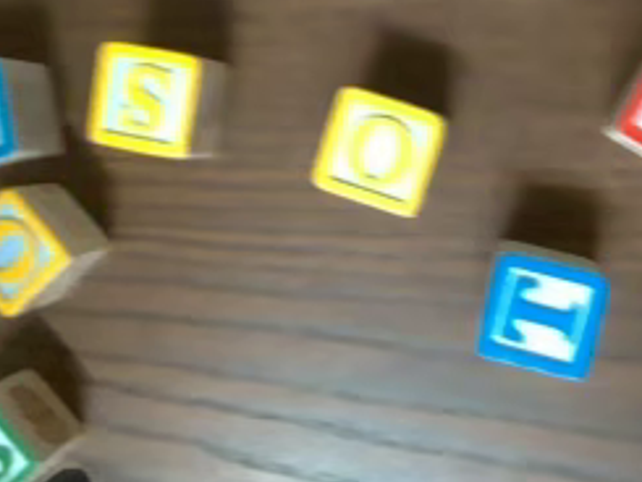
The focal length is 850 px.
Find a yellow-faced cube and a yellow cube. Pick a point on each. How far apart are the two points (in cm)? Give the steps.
Yellow-faced cube: at (378, 153), depth: about 23.6 cm
Yellow cube: at (30, 244), depth: about 25.5 cm
Gap across the image: about 10.7 cm
Depth gap = 25.5 - 23.6 = 1.9 cm
Total distance = sqrt(gap across the image^2 + depth gap^2) = sqrt(10.7^2 + 1.9^2) = 10.9 cm
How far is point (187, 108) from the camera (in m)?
0.24
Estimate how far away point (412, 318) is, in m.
0.27
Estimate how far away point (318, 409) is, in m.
0.28
